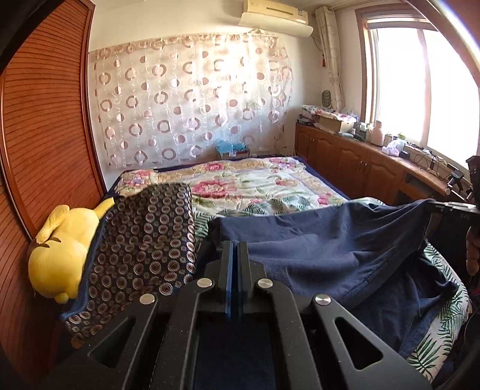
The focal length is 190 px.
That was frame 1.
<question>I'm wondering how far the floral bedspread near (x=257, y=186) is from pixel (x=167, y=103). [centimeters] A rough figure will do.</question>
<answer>131 centimetres</answer>
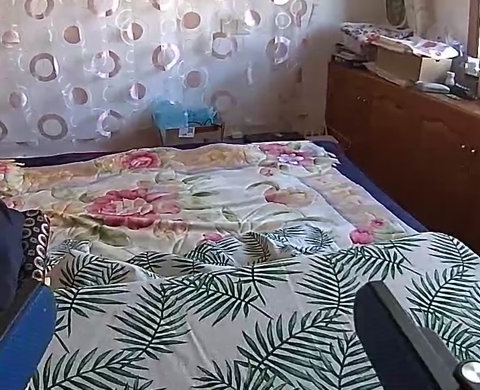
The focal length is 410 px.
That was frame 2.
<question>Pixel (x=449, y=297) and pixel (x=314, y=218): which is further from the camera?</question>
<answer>pixel (x=314, y=218)</answer>
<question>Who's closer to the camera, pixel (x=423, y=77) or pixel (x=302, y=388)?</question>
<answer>pixel (x=302, y=388)</answer>
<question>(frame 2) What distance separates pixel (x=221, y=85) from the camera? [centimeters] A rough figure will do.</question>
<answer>211 centimetres</answer>
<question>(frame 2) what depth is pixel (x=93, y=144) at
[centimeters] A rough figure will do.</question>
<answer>202 centimetres</answer>
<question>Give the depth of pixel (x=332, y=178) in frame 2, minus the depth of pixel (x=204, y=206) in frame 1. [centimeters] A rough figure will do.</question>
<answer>49 centimetres</answer>
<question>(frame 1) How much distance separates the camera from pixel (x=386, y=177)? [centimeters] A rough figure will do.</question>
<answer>105 centimetres</answer>
